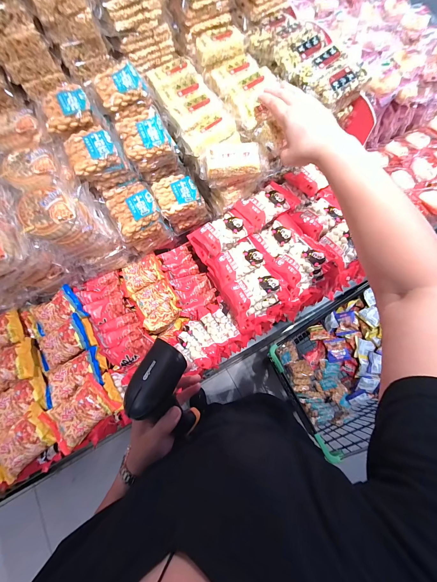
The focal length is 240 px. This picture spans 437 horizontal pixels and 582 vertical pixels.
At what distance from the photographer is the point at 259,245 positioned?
1.581ft

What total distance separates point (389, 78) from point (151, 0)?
44.2 cm

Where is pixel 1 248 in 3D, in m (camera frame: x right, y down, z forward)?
(-0.301, -0.060, 0.339)

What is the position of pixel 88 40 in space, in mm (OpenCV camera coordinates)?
(-211, -406, 396)

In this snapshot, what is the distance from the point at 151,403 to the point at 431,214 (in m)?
0.67

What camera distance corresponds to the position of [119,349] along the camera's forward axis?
0.48m

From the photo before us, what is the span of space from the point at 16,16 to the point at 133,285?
1.405 ft

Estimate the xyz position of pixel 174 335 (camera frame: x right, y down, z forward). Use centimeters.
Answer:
(-9.1, 9.4, 51.1)

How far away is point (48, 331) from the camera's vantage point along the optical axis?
462 mm

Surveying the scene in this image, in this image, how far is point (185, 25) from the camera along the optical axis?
0.45 meters

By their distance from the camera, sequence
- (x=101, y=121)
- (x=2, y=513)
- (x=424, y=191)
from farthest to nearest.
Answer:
(x=2, y=513)
(x=424, y=191)
(x=101, y=121)

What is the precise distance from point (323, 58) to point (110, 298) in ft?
1.96

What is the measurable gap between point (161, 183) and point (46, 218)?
213 millimetres

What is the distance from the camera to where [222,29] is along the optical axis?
463 mm

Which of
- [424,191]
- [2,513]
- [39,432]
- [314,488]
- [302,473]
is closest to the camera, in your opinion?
[314,488]

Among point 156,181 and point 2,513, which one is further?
point 2,513

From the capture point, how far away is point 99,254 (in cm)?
45.4

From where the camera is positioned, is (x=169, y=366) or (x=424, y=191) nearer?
(x=169, y=366)

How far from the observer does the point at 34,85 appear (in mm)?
405

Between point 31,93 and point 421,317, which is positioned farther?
point 31,93

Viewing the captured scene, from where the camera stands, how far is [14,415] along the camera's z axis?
39.6 cm

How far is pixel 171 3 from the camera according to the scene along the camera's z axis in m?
0.46

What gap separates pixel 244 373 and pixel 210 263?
1.06 metres
